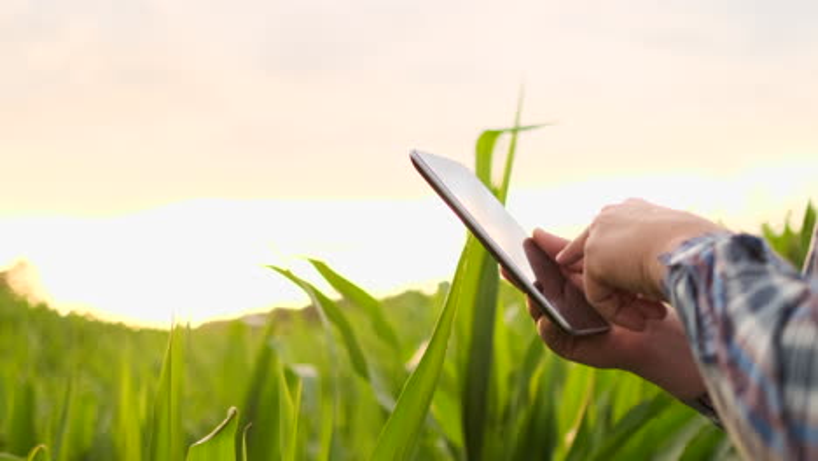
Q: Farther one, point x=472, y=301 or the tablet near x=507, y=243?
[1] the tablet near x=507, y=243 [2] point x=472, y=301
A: 2
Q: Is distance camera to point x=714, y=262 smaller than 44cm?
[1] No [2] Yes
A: 1
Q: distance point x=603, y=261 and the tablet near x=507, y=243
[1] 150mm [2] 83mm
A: 1
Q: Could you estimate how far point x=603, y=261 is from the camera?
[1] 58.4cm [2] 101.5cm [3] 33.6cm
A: 2
